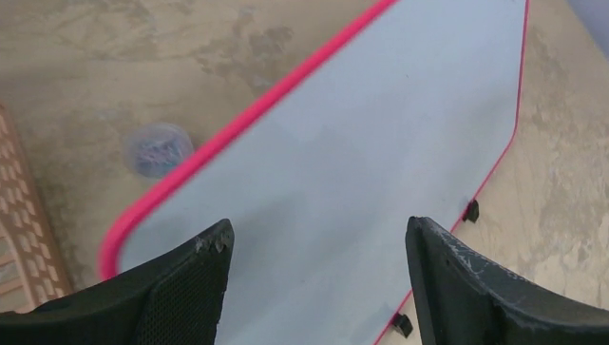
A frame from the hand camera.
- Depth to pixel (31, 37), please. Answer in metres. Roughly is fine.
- 0.45m
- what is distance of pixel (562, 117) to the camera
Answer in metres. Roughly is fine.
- 0.57m
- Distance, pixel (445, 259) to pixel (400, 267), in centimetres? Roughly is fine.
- 29cm
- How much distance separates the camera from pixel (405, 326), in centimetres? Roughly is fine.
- 40cm
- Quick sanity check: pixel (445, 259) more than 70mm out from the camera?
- Yes
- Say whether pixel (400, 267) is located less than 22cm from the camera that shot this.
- No
